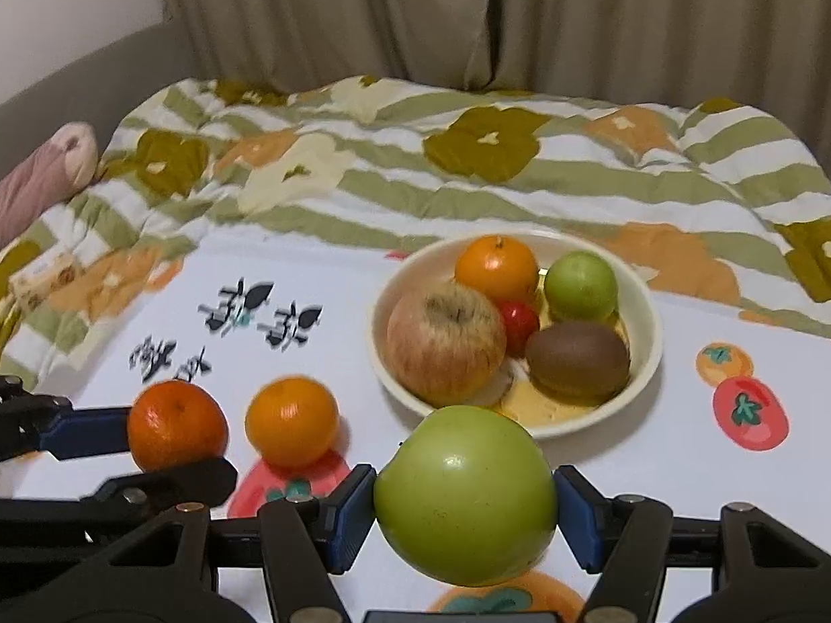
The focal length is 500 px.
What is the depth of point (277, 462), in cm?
28.3
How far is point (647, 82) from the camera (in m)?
1.118
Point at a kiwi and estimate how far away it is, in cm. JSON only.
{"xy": [578, 358], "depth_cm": 29.5}
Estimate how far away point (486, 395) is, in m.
0.320
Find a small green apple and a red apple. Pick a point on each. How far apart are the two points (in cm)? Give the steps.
Small green apple: at (581, 284), depth: about 33.0 cm
Red apple: at (442, 339), depth: about 27.3 cm
Offset in the image plane: about 10.0 cm
Depth offset = 33.0 - 27.3 = 5.7 cm
Distance = sqrt(offset in the image plane^2 + depth offset^2) = sqrt(10.0^2 + 5.7^2) = 11.5 cm
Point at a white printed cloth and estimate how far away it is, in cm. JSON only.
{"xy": [789, 481], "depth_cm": 26.1}
